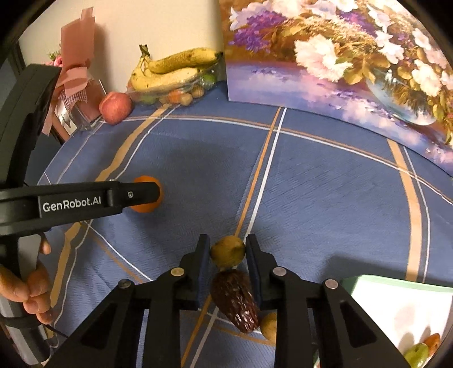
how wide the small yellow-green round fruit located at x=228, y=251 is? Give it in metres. 0.025 metres
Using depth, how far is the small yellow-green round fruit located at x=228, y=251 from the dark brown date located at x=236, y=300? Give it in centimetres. 3.7 centimetres
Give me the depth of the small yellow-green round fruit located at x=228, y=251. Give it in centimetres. 11.1 centimetres
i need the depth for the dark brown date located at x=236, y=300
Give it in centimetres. 10.4 centimetres
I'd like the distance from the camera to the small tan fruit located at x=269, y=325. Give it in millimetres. 94 millimetres
